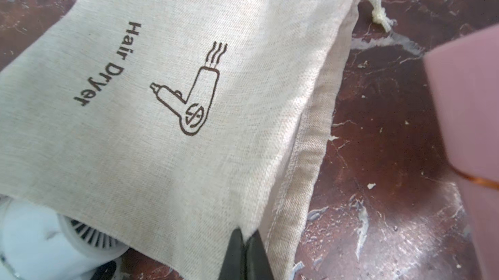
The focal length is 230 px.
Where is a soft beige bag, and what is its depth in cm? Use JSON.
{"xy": [130, 81], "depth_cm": 18.8}
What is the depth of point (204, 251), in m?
0.11
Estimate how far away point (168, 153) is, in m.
0.17
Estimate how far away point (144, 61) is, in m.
0.19
